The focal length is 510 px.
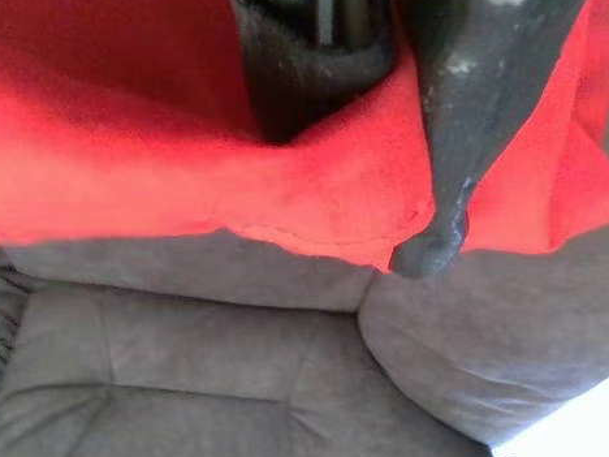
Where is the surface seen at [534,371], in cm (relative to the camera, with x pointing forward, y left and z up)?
(52.3, -24.2, -15.2)

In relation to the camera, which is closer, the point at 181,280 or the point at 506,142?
the point at 506,142

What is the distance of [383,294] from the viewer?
622mm

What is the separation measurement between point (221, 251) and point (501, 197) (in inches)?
20.42

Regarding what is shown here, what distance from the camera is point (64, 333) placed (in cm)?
68.6

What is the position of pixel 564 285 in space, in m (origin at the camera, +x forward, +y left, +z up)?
(0.413, -0.215, -0.048)

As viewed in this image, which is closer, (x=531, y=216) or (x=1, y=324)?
(x=531, y=216)

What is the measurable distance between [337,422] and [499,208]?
594 millimetres

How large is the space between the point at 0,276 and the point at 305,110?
787 millimetres

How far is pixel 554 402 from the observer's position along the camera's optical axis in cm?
59.9

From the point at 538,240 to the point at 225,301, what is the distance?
24.25 inches

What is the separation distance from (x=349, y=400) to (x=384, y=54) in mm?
652

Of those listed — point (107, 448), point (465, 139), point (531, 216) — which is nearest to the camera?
point (465, 139)

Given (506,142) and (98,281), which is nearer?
(506,142)

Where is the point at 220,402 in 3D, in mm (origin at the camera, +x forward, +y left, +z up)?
(658, 109, -228)

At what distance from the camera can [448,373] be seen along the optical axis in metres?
0.59

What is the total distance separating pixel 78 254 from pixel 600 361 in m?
0.61

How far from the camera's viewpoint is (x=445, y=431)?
0.67 meters

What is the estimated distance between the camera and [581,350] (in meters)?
0.47

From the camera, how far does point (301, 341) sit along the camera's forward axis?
2.257ft

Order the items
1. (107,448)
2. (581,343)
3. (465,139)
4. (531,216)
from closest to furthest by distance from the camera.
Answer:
(465,139)
(531,216)
(581,343)
(107,448)

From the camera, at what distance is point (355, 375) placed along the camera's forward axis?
671mm

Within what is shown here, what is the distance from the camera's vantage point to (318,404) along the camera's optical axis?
0.66m
